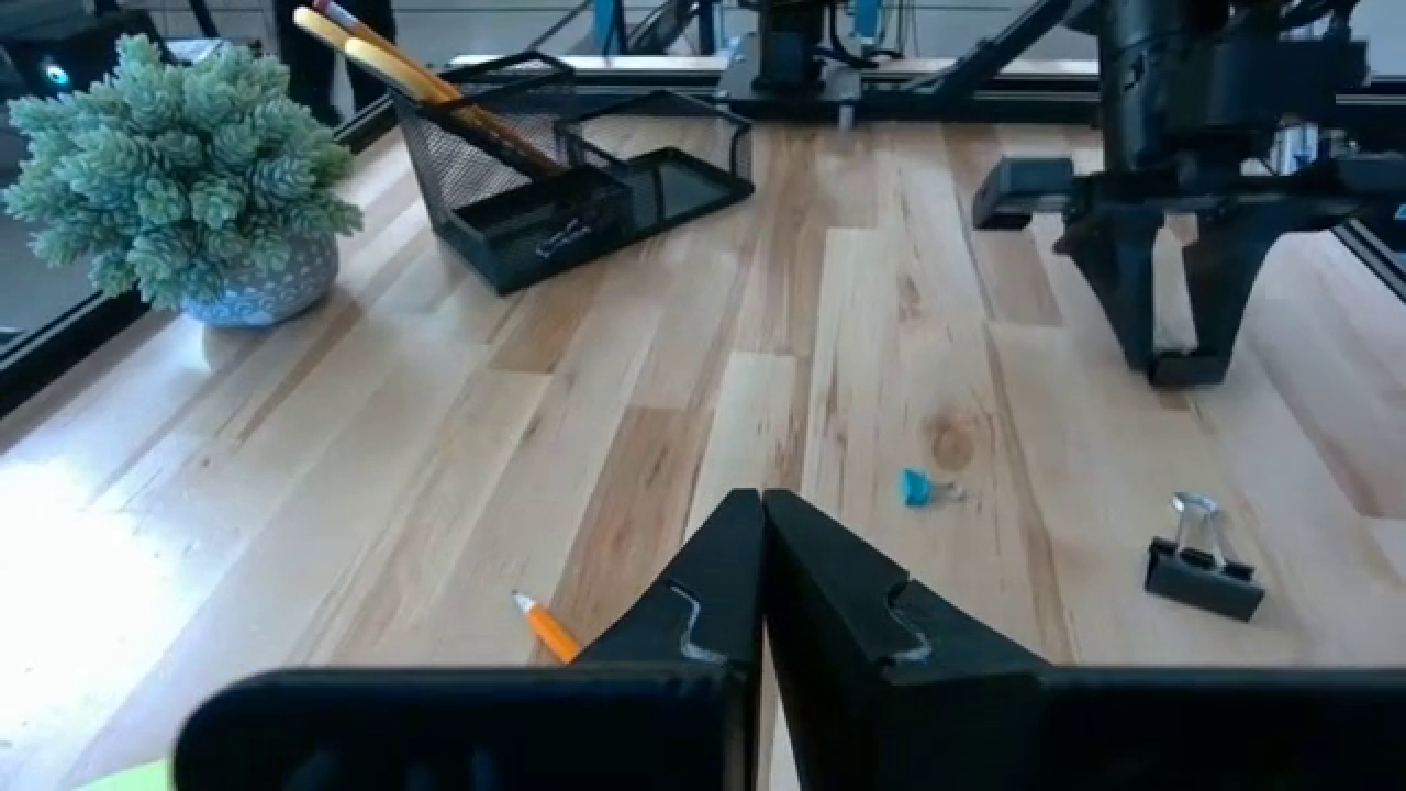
Which side of the image would the orange pencil @ <550, 629> move toward on its way to the potted plant @ <183, 172>, the left or the right?
1: left 2: right
Answer:
1: left
Assuming the dark binder clip @ <1198, 578> stays put, should the potted plant @ <183, 172> be carried down or up in the picture to reach it?
1: up 2: down
Answer:
2: down
For the black organizer @ <550, 227>, the stationary target, which direction must the dark binder clip @ <1198, 578> be moved horizontally in the image?
1: right 2: left
Answer:
2: left
